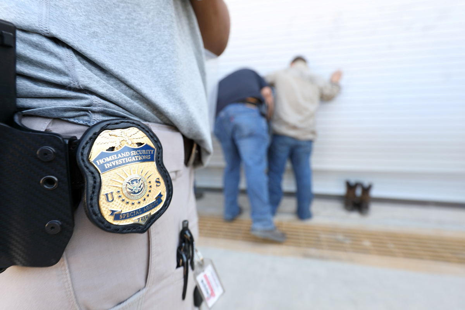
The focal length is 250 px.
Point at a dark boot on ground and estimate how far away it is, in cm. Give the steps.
Location: (364, 200)
Edges: (363, 214), (366, 186)
Span in pixels = √((366 − 363)² + (214 − 186)²) = 28 px
Physical span ≈ 30.3 cm
Depth = focal length × physical span ÷ span in pixels = 250 × 30.3 ÷ 28 = 270.5 cm
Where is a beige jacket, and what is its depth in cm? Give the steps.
Location: (298, 100)
Edges: (292, 137), (305, 63)
Span in pixels = √((305 − 292)² + (137 − 63)²) = 75 px
Physical span ≈ 74.2 cm
Depth = focal length × physical span ÷ span in pixels = 250 × 74.2 ÷ 75 = 247.3 cm
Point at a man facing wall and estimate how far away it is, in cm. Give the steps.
Location: (295, 128)
Edges: (298, 216), (302, 57)
Span in pixels = √((302 − 298)² + (216 − 57)²) = 159 px
Physical span ≈ 159.7 cm
Depth = focal length × physical span ÷ span in pixels = 250 × 159.7 ÷ 159 = 251.1 cm
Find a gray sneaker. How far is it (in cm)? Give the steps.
Location: (269, 235)
Edges: (250, 231), (285, 237)
Span in pixels = √((285 − 250)² + (237 − 231)²) = 36 px
Physical span ≈ 30.6 cm
Depth = focal length × physical span ÷ span in pixels = 250 × 30.6 ÷ 36 = 212.5 cm
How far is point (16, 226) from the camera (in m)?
0.70
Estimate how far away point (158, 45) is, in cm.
85.7
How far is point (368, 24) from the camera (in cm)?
226.4
